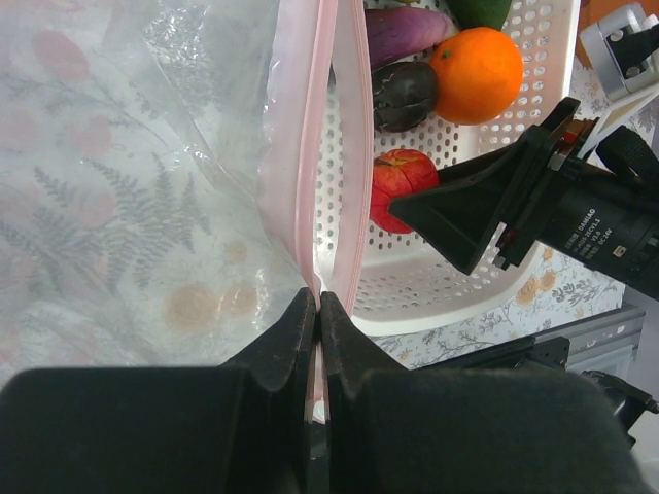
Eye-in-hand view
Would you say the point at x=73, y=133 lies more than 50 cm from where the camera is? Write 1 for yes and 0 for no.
0
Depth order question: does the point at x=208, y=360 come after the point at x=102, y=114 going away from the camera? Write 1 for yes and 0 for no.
1
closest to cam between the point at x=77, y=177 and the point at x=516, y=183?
The point at x=516, y=183.
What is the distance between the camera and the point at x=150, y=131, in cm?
28 cm.
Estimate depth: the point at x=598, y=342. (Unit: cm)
61 cm.
